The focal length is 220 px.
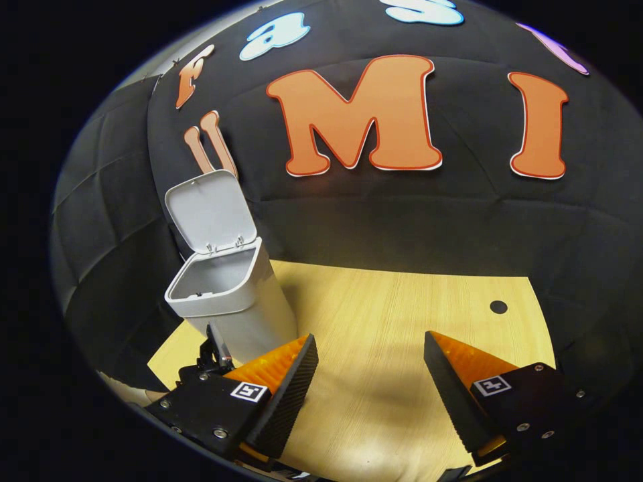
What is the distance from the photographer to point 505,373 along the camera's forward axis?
5.2 cm

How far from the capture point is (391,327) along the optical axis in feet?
1.550

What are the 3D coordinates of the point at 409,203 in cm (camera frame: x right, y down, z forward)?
(21.6, -10.8, 50.1)

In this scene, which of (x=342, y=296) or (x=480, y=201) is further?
(x=342, y=296)

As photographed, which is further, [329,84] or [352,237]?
[352,237]

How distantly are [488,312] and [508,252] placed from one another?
0.679ft

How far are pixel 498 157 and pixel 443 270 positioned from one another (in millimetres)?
410

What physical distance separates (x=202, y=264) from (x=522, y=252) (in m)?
0.915

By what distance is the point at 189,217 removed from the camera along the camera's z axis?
1.602 feet

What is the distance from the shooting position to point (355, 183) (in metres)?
0.525

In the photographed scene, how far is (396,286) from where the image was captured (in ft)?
1.949

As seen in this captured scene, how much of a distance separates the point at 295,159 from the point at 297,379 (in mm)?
545

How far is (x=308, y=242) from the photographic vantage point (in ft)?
2.321

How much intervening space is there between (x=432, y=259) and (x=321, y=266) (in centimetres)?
37.1

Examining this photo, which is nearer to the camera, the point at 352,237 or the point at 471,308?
the point at 471,308

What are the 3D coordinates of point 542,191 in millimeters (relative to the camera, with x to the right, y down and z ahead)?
(515, -146, 297)

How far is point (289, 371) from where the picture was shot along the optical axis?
3.85 inches

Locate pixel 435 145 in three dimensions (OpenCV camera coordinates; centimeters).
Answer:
(24.0, -24.5, 38.7)

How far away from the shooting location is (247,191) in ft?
2.048

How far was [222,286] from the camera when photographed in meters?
0.595

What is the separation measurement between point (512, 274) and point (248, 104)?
37.51 inches
